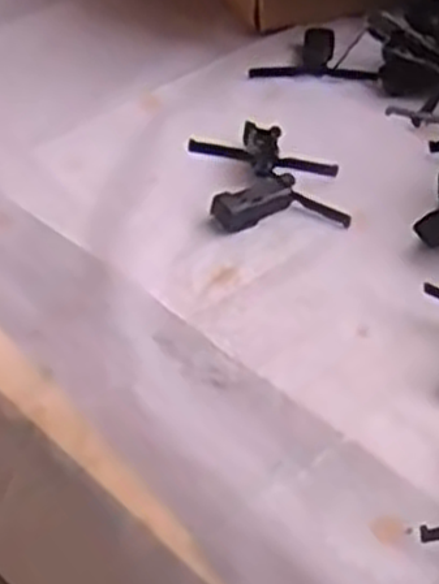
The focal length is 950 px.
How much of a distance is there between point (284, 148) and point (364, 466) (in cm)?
22.4

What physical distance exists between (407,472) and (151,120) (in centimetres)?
30.7

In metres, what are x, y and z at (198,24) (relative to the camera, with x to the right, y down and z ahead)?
(-0.014, -0.190, 0.694)

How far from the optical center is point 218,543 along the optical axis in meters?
0.365

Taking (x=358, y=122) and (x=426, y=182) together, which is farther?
(x=358, y=122)

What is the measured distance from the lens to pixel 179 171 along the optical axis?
1.781 feet

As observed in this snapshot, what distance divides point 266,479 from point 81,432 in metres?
0.087

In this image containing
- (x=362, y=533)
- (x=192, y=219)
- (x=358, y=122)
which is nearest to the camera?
(x=362, y=533)

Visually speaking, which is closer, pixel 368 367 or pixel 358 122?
pixel 368 367

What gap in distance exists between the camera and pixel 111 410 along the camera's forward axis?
0.418 metres

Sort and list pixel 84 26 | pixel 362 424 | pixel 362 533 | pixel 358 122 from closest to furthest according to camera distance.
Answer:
pixel 362 533 < pixel 362 424 < pixel 358 122 < pixel 84 26

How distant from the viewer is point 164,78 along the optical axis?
2.086 ft

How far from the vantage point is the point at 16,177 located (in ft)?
1.850

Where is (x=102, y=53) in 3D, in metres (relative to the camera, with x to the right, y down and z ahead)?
(-0.078, -0.160, 0.662)

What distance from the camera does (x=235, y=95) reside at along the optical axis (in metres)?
0.621

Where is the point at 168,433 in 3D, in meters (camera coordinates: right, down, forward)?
(-0.021, 0.060, 0.402)

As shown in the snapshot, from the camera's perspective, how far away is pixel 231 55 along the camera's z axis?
25.75 inches

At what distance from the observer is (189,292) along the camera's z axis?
0.482m

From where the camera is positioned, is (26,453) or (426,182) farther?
(426,182)

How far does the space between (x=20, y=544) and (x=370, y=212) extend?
0.252m

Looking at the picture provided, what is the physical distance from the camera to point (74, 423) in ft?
1.384

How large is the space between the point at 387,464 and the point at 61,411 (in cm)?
14.6

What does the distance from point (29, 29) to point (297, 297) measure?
34.8cm
